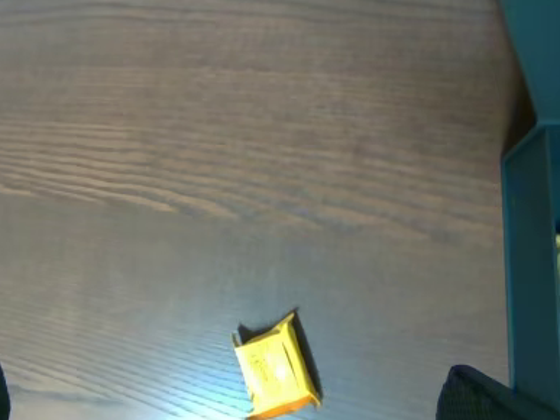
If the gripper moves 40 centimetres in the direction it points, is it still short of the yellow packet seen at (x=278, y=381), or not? no
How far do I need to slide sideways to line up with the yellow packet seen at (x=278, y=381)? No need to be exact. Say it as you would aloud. right: five centimetres
